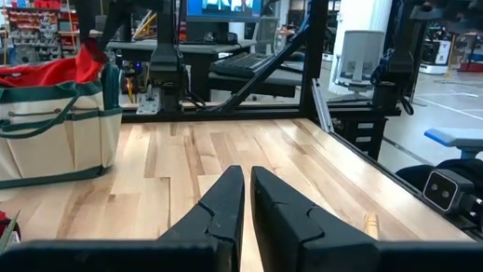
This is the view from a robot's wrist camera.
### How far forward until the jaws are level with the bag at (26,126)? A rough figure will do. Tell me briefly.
About 0.25 m along the axis.

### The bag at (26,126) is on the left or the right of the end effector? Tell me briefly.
Left.

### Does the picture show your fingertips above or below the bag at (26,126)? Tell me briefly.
In the picture, the fingertips are below the bag at (26,126).

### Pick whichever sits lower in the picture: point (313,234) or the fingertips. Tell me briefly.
In the picture, point (313,234) appears lower than the fingertips.

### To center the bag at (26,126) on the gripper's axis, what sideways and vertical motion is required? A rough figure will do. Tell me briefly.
Shift 0.25 m left and 0.07 m down.

